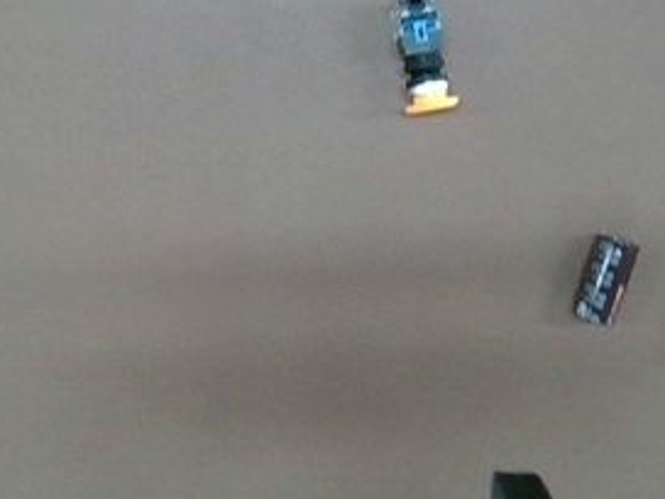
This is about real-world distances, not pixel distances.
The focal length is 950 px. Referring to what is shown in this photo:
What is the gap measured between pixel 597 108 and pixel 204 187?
0.959 feet

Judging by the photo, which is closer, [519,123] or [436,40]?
[436,40]

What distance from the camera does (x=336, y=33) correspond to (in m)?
0.67

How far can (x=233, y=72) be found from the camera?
26.72 inches

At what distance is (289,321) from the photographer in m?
0.72

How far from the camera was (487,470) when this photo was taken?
0.74 metres

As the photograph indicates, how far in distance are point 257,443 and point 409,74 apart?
0.30 m

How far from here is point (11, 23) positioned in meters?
0.67

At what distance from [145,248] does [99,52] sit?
14.8cm

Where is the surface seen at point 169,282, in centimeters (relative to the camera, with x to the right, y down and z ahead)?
(-12.2, 2.3, 70.8)

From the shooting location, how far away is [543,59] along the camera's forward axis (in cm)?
68.1

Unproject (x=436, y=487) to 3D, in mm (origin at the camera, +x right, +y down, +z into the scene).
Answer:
(77, 178, 743)

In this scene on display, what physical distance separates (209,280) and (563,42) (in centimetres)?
31.2

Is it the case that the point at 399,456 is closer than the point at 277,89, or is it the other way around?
the point at 277,89

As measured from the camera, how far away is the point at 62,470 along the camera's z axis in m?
0.74

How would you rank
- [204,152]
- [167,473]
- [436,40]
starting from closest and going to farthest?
[436,40]
[204,152]
[167,473]

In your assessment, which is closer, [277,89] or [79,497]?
[277,89]

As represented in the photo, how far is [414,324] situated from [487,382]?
0.233ft

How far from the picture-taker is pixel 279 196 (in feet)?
2.29

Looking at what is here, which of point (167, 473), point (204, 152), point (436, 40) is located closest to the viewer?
point (436, 40)

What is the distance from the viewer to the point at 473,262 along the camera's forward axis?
0.71 metres

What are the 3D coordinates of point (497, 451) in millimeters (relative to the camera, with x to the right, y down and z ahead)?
(123, 150, 738)

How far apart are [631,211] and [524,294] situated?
3.90 inches
